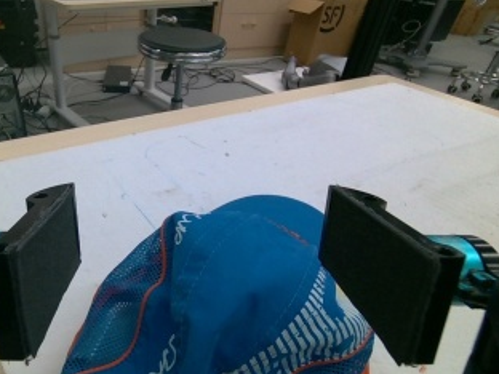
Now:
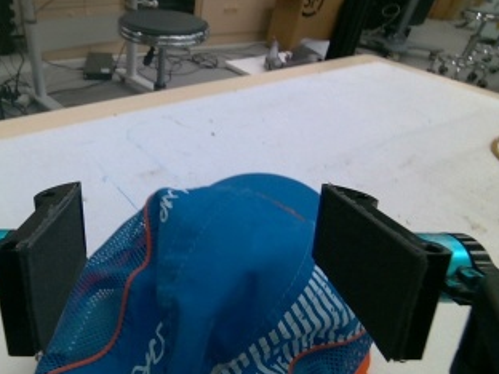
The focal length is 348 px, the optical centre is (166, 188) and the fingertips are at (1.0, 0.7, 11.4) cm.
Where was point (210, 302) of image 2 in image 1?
[217, 320]
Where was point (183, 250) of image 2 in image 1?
[194, 271]
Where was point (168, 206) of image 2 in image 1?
[182, 231]
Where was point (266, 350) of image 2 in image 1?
[265, 363]
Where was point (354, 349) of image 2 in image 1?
[350, 367]
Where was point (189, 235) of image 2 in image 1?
[200, 258]
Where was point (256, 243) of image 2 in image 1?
[260, 268]
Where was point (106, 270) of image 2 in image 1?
[124, 285]
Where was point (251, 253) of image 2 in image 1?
[255, 277]
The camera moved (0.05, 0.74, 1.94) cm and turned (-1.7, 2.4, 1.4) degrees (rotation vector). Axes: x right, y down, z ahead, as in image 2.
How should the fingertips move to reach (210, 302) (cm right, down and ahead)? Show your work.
Same point in image 1: (217, 320)
Lens distortion: small
Corrected for the turn = (217, 320) rotated by (1.7, -2.4, -1.4) degrees = (205, 307)
Parallax in x = 205 - 210 = -5 px, too small to triangulate
Depth by eye ~ 12.1 cm
Right of the camera = (x - centre x) * depth / focal length = (210 - 166) * 12.1 / 348 = 1.5 cm
Down from the camera = (y - centre y) * depth / focal length = (302 - 188) * 12.1 / 348 = 4.0 cm
From the fingertips = (right, down, depth) - fingertips = (1.5, 4.0, 12.1) - (1.0, 0.7, 11.4) = (0.5, 3.3, 0.7) cm
Between the fingers? no
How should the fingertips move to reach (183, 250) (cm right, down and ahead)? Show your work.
Same point in image 1: (194, 271)
Lens distortion: small
Corrected for the turn = (194, 271) rotated by (1.7, -2.4, -1.4) degrees = (181, 259)
Parallax in y = 259 - 250 = 9 px, too small to triangulate
Depth by eye ~ 13.4 cm
Right of the camera = (x - centre x) * depth / focal length = (183 - 166) * 13.4 / 348 = 0.7 cm
Down from the camera = (y - centre y) * depth / focal length = (250 - 188) * 13.4 / 348 = 2.4 cm
From the fingertips = (right, down, depth) - fingertips = (0.7, 2.4, 13.4) - (1.0, 0.7, 11.4) = (-0.3, 1.7, 2.0) cm
Between the fingers? no
